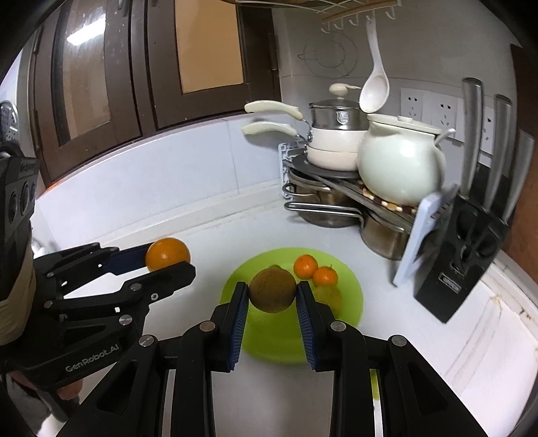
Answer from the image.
Question: Am I right that the round brown fruit is wider than 6 cm?
Answer: no

